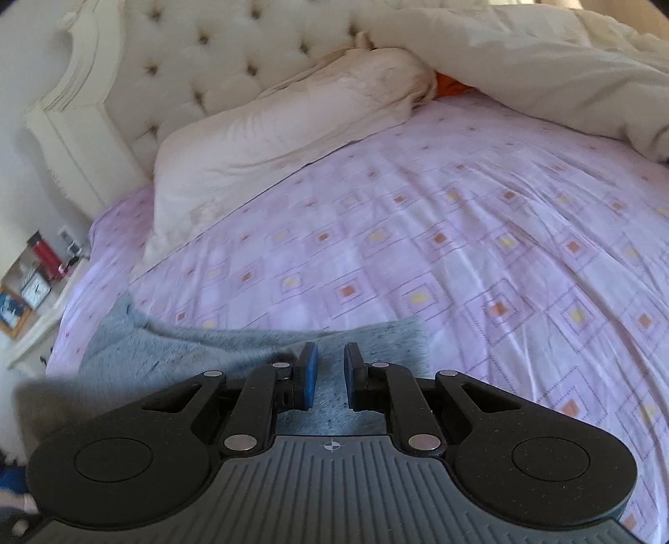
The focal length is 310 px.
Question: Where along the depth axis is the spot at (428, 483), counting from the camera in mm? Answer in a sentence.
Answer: From the look of it, the spot at (428, 483) is 45 millimetres from the camera.

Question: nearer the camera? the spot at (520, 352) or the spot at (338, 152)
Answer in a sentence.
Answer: In the depth comparison of the spot at (520, 352) and the spot at (338, 152), the closer one is the spot at (520, 352).

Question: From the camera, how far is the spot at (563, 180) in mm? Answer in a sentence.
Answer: Seen from the camera, the spot at (563, 180) lies at a depth of 230 millimetres.

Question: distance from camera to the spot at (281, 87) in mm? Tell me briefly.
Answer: The depth of the spot at (281, 87) is 680 millimetres.

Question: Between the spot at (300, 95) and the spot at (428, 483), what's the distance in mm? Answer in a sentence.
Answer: The straight-line distance between the spot at (300, 95) and the spot at (428, 483) is 562 millimetres.

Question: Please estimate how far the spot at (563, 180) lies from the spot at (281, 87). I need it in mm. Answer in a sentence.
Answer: The distance from the spot at (563, 180) to the spot at (281, 87) is 692 millimetres.

